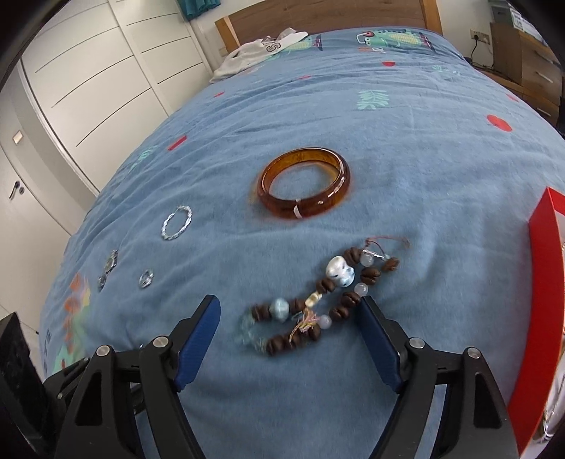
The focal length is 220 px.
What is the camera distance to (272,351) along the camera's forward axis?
0.102 meters

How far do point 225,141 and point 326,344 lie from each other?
0.910 feet

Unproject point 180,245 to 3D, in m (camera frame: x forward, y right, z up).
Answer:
(0.179, -0.096, -0.004)

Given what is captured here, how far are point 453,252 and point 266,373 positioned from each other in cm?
12.5

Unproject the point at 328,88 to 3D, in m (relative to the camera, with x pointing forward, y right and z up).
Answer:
(0.315, 0.072, 0.272)

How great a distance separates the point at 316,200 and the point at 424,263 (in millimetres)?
82

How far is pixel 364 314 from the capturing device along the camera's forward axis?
0.094m

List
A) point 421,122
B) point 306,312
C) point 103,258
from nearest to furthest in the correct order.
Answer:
1. point 306,312
2. point 421,122
3. point 103,258

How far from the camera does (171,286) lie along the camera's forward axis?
0.156 metres

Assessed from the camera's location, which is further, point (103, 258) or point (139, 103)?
point (139, 103)

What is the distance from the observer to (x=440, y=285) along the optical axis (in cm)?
9.4

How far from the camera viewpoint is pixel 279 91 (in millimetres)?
367

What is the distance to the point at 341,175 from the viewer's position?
0.154 m

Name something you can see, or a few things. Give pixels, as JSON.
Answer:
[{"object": "brown bead bracelet", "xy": [318, 300]}, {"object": "bangle", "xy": [304, 182]}, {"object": "red box", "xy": [541, 283]}]

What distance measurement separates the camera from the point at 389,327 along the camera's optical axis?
0.079m

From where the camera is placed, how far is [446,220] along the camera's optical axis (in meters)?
0.114

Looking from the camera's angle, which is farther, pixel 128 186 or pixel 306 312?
pixel 128 186

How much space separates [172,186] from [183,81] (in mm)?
1570
